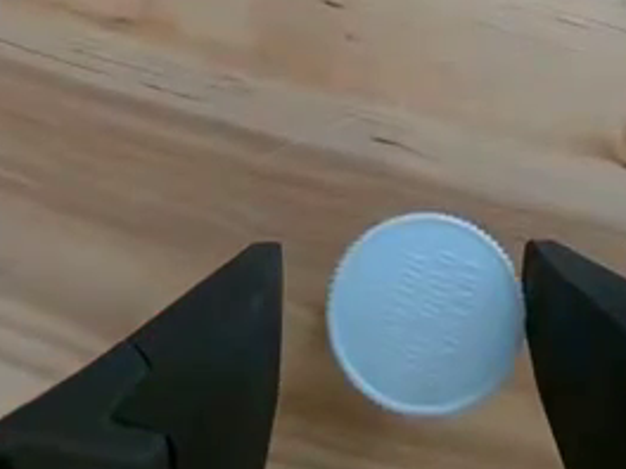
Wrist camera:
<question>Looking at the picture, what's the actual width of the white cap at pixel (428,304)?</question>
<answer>2.5 cm</answer>
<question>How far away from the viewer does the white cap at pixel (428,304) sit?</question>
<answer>9.7 cm</answer>
